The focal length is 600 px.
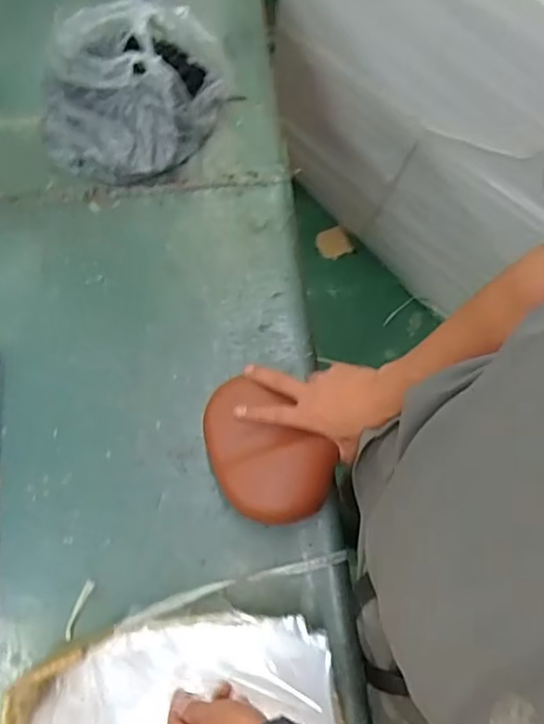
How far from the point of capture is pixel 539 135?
101.3 cm

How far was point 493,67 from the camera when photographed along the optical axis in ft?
3.13

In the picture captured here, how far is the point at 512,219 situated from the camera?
115.8 cm

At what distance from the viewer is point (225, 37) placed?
108.1 cm

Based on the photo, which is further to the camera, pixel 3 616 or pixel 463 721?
pixel 3 616

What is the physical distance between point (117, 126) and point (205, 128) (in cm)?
14.2

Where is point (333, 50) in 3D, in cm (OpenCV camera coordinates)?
(12.2, -61.5, 118.5)

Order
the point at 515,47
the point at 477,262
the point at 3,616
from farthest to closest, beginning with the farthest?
the point at 477,262, the point at 515,47, the point at 3,616

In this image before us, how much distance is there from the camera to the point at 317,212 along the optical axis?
1.74m

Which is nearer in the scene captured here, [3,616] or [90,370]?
[3,616]

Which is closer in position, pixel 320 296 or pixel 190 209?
pixel 190 209

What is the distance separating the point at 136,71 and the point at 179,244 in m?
0.24

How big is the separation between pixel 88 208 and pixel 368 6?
0.61 m

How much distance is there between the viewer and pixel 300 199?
5.695 feet

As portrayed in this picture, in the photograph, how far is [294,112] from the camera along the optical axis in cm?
141.9

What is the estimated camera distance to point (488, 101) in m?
1.02

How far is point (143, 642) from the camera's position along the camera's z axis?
0.65 meters

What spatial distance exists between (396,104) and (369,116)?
0.10 meters

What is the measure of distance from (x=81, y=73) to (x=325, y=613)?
0.81 meters

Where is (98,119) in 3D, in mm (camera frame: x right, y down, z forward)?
(-260, -366, 898)

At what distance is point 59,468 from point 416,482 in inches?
21.03

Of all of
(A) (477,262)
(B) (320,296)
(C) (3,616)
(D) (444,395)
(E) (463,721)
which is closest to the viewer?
(E) (463,721)

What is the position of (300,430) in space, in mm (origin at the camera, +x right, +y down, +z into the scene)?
(33, 80, 695)
